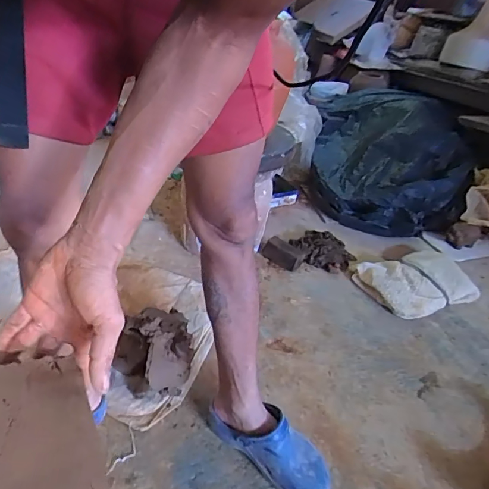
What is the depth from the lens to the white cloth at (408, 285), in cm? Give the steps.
Edges: (352, 275), (479, 296)
Real size across the line of sight ≈ 39.1 cm
Apparent size = √((479 − 352)² + (296 − 275)²) = 129 px
Focal length ≈ 410 px
Distance from the camera = focal length × real size ÷ apparent size = 410 × 39.1 ÷ 129 = 124.3 cm
